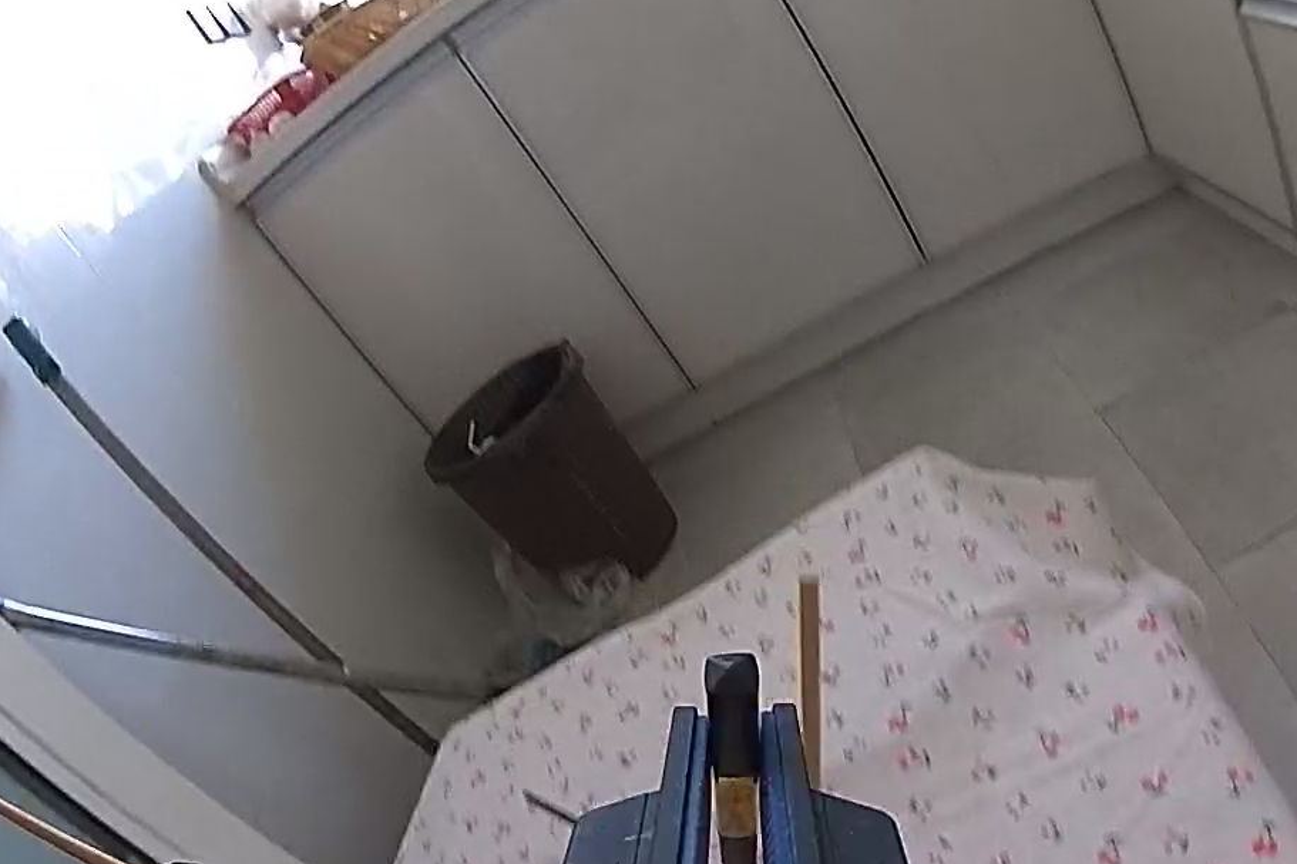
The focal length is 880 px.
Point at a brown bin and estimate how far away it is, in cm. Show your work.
Pixel: (560, 473)
Edges: (486, 525), (628, 439)
Span in the image = sqrt((628 - 486)^2 + (525 - 439)^2) = 166 px
True span: about 22.6 cm
Distance = focal length * true span / span in the image = 880 * 22.6 / 166 = 119.8 cm
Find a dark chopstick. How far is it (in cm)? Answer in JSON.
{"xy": [733, 722], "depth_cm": 12.3}
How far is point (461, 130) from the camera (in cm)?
107.7
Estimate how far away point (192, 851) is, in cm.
52.7
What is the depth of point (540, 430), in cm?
105.7
